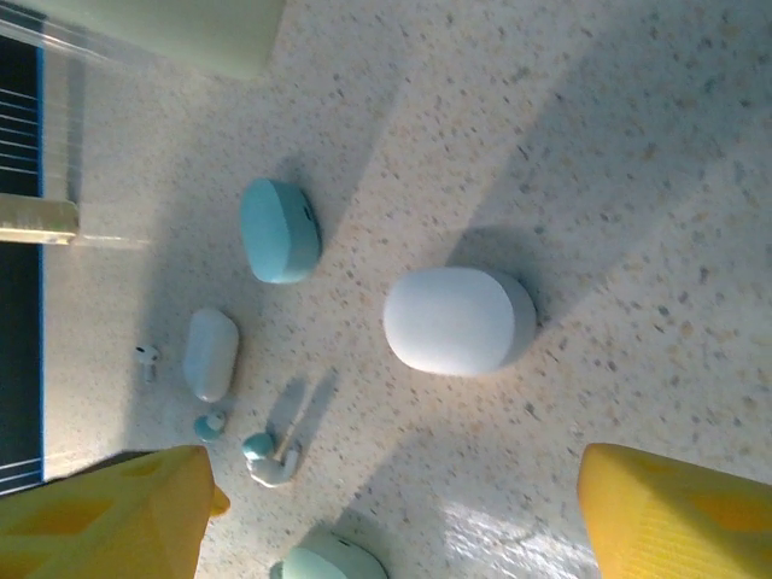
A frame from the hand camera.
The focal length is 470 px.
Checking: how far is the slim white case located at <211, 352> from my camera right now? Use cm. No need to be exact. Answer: Looks like 30 cm.
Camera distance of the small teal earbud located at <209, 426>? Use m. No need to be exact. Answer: Looks like 0.32 m.
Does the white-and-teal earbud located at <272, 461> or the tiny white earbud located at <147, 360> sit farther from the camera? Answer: Looks like the tiny white earbud.
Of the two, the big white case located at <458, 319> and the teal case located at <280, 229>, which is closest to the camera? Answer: The big white case.
